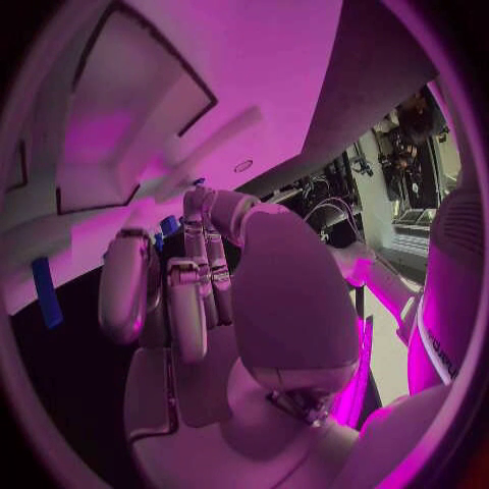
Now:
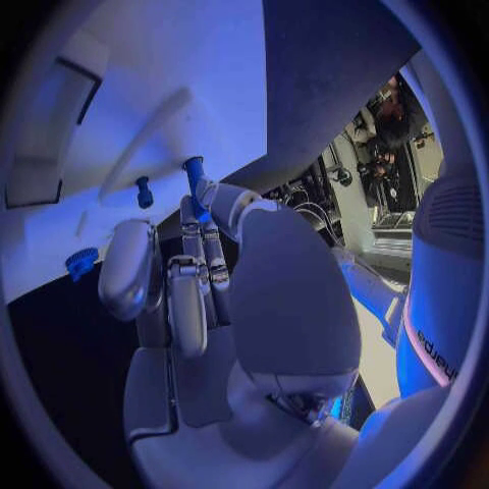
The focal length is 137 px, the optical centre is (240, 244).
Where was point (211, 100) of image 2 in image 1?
[271, 114]
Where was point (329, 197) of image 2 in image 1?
[352, 190]
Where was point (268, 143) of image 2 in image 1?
[304, 145]
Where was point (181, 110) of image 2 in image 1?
[247, 123]
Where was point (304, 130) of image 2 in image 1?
[335, 133]
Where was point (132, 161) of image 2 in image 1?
[194, 164]
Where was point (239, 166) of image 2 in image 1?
[275, 164]
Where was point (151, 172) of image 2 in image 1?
[206, 173]
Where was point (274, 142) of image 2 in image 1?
[309, 143]
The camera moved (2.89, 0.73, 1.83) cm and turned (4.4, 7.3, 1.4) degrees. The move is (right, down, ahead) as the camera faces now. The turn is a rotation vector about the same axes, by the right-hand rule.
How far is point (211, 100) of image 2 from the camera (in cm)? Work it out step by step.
Match in image 1: (271, 114)
Lens distortion: too large to triangulate
Estimated depth ≈ 7.0 cm
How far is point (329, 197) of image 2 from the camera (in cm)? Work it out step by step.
Match in image 1: (352, 190)
Lens distortion: too large to triangulate
Estimated depth ≈ 51.4 cm
